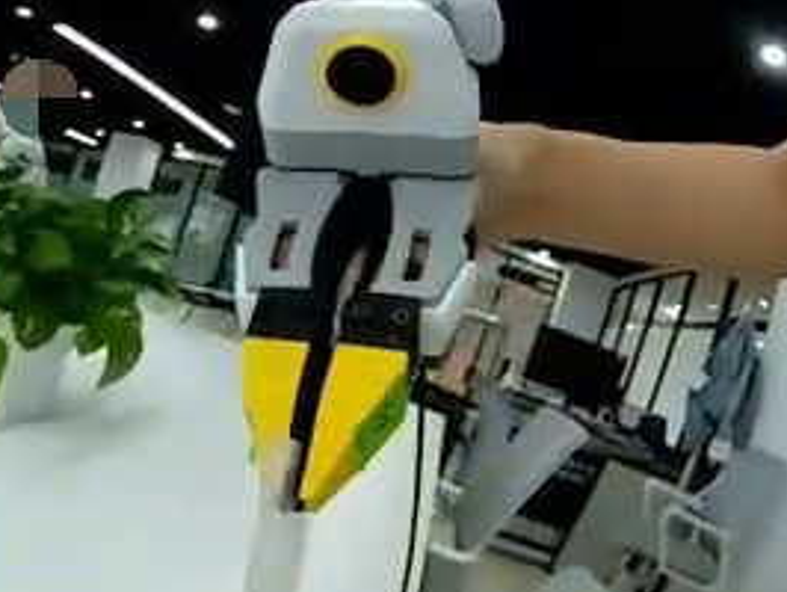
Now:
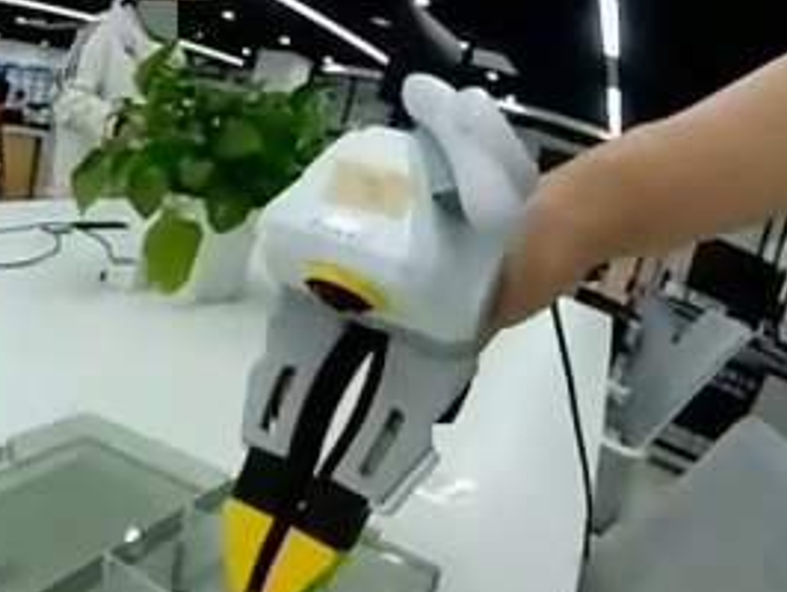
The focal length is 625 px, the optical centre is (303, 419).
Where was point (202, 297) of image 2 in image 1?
[11, 416]
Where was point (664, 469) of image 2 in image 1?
[506, 557]
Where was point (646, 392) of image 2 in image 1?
[481, 491]
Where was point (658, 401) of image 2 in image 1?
[493, 501]
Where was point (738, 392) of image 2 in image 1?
[577, 477]
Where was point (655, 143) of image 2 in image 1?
moved
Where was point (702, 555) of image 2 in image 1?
out of view
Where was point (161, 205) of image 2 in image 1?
out of view
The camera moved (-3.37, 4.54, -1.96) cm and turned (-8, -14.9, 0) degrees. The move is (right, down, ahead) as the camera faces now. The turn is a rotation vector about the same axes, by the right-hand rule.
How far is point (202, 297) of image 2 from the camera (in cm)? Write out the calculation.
In image 1: (11, 416)
Lens distortion: too large to triangulate
Depth ≈ 74.1 cm
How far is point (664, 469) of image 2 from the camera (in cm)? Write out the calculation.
In image 1: (506, 557)
Lens distortion: too large to triangulate
Depth ≈ 274.3 cm
